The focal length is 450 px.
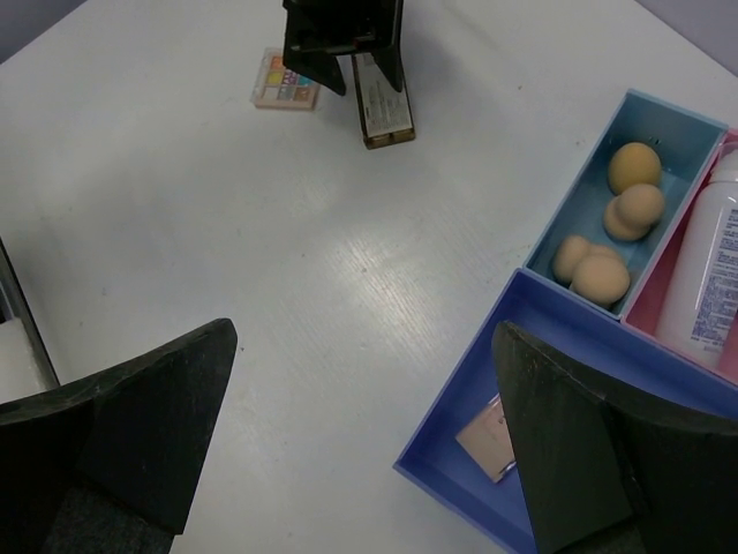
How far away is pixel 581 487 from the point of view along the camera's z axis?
8.4cm

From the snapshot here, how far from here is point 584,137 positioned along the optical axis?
16.52 inches

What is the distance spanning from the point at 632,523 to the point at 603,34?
500mm

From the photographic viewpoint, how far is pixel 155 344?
0.449 meters

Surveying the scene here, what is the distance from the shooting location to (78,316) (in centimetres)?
47.5

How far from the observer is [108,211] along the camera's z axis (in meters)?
0.503

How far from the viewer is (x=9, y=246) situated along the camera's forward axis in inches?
20.42

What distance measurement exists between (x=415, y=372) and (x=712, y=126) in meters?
0.293

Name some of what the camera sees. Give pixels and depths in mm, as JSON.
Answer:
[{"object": "white bottle", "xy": [709, 271], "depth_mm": 308}]

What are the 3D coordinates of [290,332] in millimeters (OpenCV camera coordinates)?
(-83, 55, 424)

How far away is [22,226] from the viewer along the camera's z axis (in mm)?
522

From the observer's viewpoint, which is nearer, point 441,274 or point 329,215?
point 441,274

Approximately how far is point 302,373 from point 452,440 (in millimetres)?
144

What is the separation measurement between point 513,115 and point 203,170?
33.0cm

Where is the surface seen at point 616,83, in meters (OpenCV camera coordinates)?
(0.226, -0.181, 0.427)

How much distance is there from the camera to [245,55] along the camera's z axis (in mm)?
524

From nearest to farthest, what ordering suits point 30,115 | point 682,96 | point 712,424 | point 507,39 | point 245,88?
point 712,424, point 682,96, point 507,39, point 245,88, point 30,115
